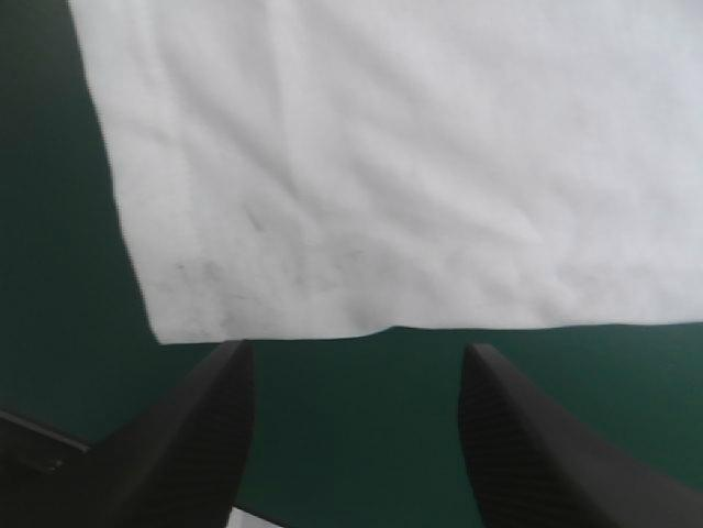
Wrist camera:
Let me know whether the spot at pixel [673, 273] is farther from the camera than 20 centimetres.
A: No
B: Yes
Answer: A
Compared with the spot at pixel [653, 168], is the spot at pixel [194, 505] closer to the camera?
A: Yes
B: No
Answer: A
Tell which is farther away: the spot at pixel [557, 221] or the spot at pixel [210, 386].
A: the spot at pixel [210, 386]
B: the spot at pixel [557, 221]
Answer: B
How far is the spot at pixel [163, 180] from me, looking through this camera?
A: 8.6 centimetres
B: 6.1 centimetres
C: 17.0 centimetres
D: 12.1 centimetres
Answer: C
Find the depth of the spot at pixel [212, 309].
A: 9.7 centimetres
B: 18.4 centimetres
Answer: B
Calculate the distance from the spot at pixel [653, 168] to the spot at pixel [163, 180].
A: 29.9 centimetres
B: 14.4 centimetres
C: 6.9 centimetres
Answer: B
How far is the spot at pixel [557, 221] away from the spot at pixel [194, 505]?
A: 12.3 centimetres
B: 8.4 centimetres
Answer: A
